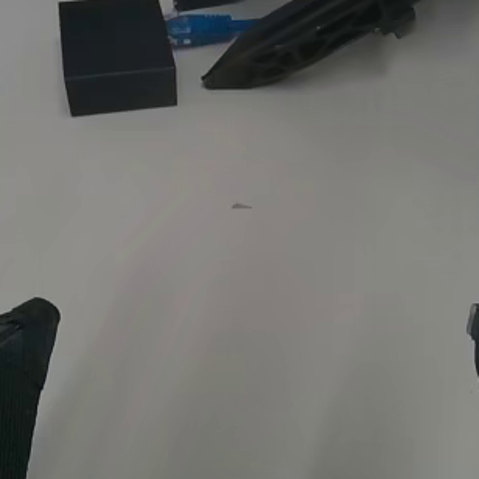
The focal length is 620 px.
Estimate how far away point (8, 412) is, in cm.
8.2
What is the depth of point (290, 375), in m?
0.19
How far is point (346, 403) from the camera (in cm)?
18.6
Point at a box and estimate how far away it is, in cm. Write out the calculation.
Position in the image: (117, 50)
Edges: (63, 60), (171, 48)
Size in pixels = √((171 − 63)² + (60 − 48)²) = 109 px
Actual size ≈ 4.6 cm
Distance = focal length × actual size / size in pixels = 620 × 4.6 / 109 = 26.2 cm
